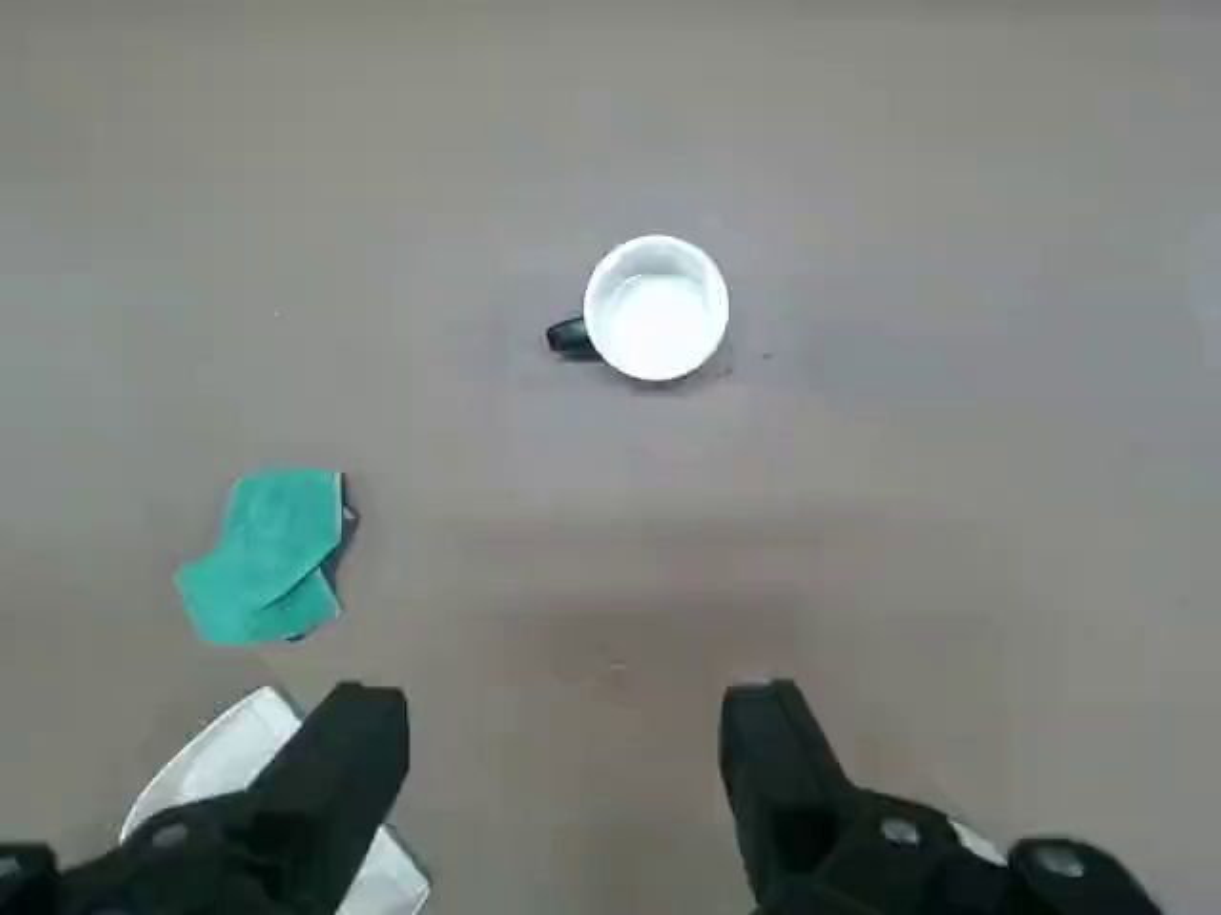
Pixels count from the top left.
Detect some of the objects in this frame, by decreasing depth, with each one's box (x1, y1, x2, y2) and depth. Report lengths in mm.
1. white plastic dustpan: [120, 686, 431, 915], 594 mm
2. white mug: [546, 234, 729, 381], 572 mm
3. green cloth: [176, 469, 343, 644], 559 mm

